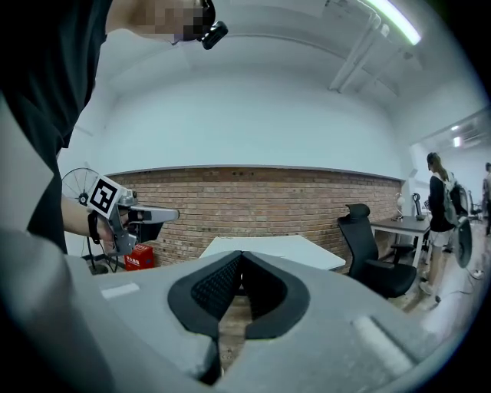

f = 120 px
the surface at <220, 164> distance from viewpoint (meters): 1.10
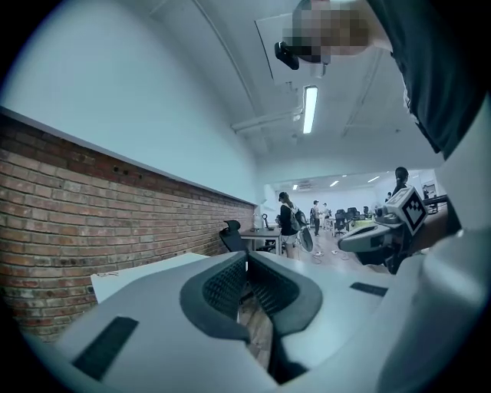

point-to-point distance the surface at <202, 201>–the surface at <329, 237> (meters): 5.06
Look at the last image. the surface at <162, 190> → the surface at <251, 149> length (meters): 2.67
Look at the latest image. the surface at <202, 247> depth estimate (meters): 1.26
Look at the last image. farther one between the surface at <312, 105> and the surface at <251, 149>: surface at <251, 149>
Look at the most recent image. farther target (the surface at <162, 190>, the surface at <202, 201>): surface at <202, 201>
